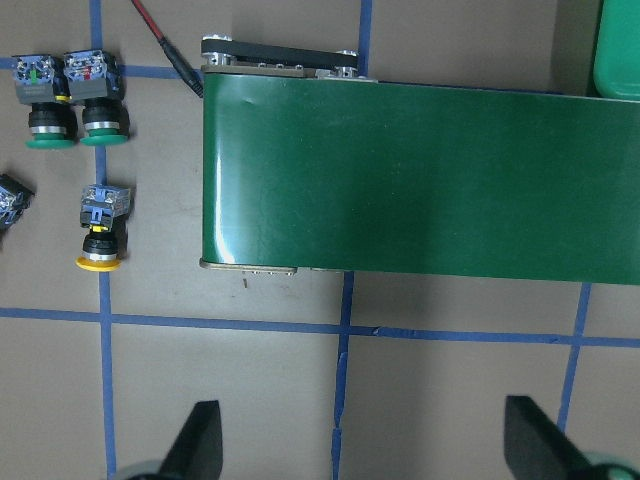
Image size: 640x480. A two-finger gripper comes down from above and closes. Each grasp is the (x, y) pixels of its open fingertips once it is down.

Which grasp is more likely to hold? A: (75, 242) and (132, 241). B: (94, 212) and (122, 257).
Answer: A

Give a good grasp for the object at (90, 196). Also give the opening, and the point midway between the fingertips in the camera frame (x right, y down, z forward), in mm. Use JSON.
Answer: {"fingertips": [[82, 234], [134, 234]], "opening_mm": 49, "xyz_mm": [-204, -7, 442]}

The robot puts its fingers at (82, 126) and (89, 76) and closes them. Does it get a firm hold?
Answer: No

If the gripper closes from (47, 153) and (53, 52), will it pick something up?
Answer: Yes

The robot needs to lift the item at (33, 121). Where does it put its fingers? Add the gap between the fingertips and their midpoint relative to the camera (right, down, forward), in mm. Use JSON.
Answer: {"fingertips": [[63, 51], [91, 151]], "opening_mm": 90, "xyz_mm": [-222, -127, 420]}

